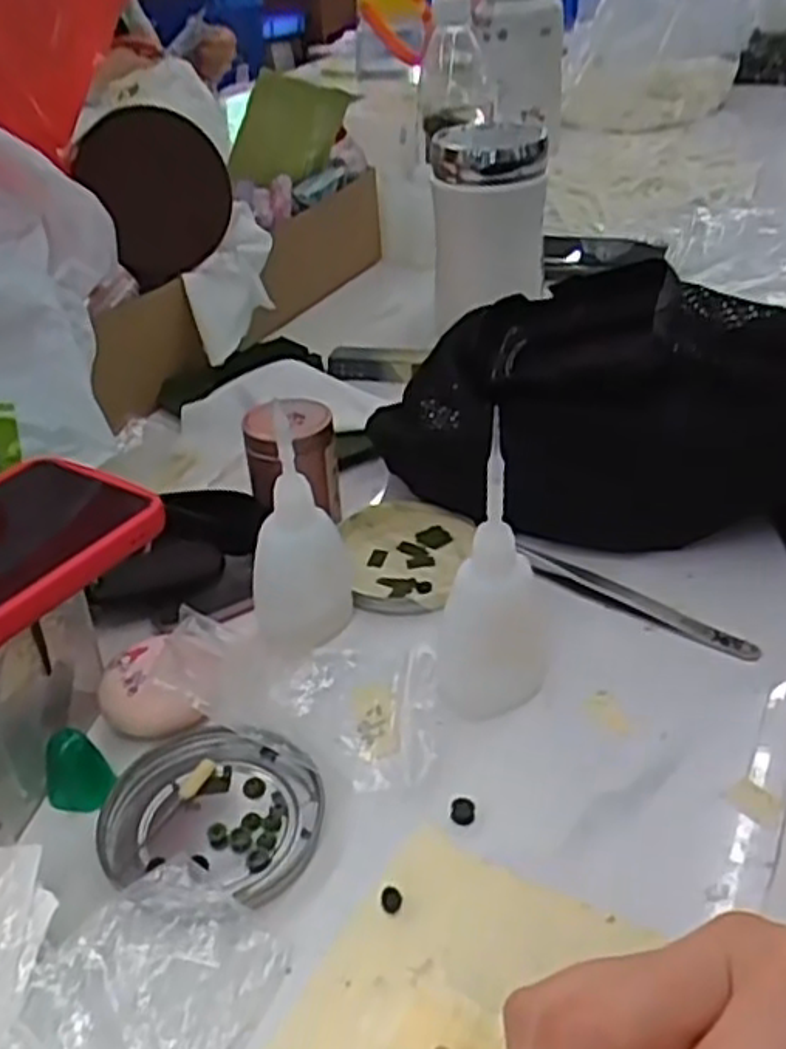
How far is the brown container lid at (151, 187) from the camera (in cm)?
60.6
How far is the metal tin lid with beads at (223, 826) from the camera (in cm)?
34.1
